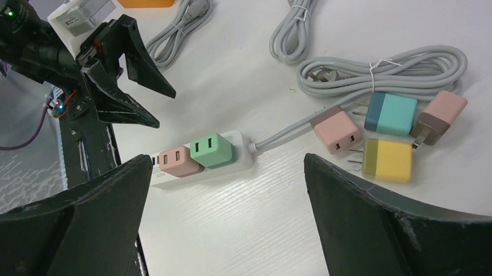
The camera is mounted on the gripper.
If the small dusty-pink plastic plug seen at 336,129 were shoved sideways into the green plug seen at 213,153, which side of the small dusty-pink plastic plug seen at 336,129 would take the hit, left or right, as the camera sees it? Left.
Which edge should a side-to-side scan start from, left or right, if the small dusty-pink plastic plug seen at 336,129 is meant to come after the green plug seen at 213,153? Left.
